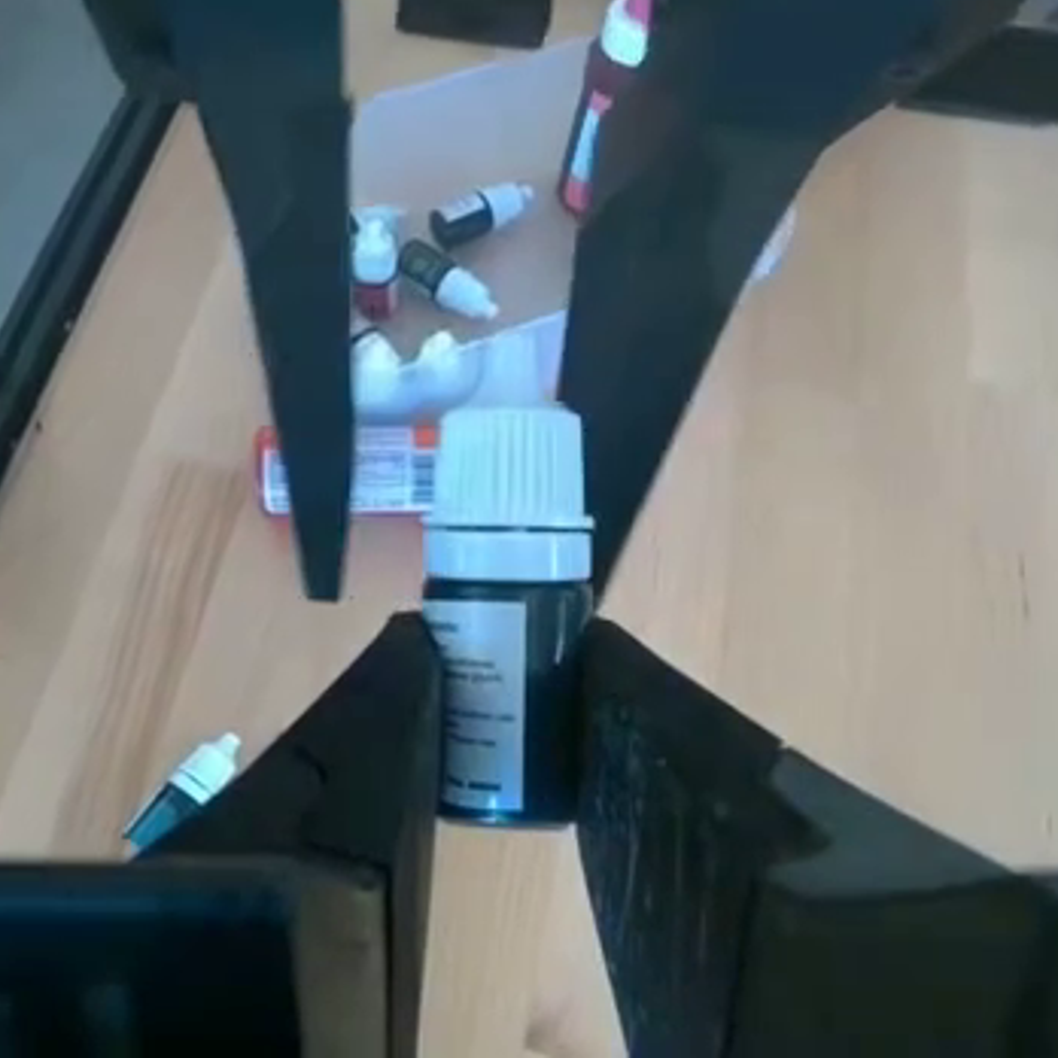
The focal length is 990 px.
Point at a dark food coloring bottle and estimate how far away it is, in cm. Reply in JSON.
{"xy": [509, 530], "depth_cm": 9.7}
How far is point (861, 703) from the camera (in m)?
0.355
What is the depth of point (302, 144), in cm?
10.0
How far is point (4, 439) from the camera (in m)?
0.395
